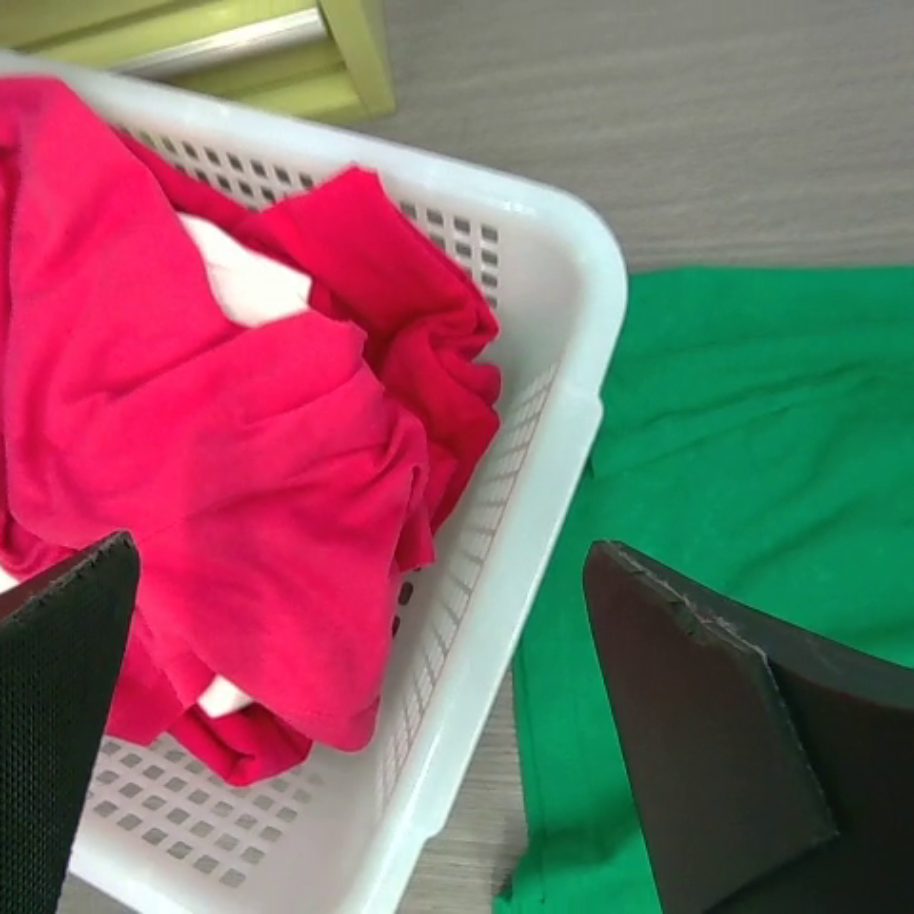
**Question:** In an upside-down mirrored copy of this picture, flipped only top to bottom, which half holds the part of the green cloth near 794,446: right or left?
**Answer:** right

**Question:** If the goal is to get the green cloth near 794,446 farther from the photo's vertical midline, should I tap its right or left side?
**Answer:** left

